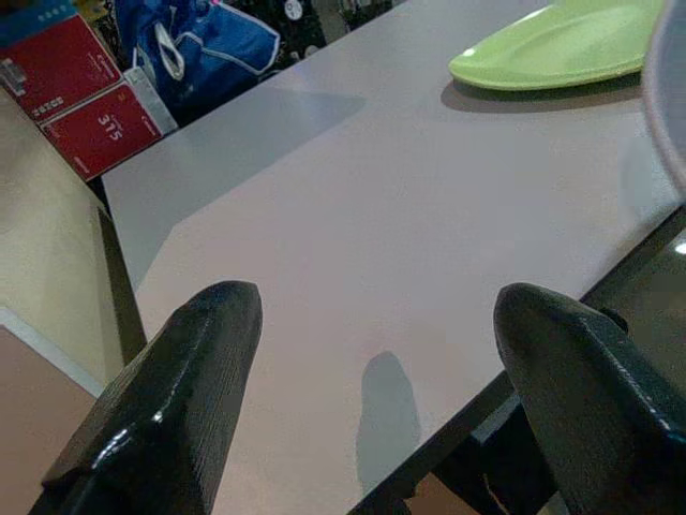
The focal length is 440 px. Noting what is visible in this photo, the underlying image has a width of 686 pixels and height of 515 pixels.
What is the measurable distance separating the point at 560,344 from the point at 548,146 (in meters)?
0.222

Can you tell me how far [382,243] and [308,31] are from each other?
103.5 centimetres

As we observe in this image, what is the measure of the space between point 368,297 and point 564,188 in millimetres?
118

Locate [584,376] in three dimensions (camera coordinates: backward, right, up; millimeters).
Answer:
(-69, 38, -19)

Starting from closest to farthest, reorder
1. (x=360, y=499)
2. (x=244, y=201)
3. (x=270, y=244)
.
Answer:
(x=360, y=499) < (x=270, y=244) < (x=244, y=201)

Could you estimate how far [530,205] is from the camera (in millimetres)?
229

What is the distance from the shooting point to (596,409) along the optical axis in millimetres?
66

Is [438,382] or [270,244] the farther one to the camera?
[270,244]

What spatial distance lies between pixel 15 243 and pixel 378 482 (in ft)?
1.085

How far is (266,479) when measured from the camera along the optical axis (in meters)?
0.165

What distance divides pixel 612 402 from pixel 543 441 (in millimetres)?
25

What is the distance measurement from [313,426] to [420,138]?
0.241 m

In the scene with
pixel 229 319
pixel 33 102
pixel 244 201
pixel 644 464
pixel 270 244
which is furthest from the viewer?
pixel 33 102

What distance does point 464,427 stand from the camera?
6.27 inches

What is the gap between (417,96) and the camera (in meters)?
0.417

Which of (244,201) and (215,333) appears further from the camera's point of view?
(244,201)

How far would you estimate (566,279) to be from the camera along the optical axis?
0.182m

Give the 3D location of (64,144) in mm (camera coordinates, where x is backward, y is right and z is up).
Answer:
(-717, -467, 184)

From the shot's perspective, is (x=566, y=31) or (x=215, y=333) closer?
(x=215, y=333)

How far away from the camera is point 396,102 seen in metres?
0.424

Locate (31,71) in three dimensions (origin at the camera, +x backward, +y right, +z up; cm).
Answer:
(-67.2, -48.8, 28.4)

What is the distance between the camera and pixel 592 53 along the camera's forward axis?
1.104 feet

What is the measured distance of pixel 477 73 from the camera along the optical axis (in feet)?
1.233
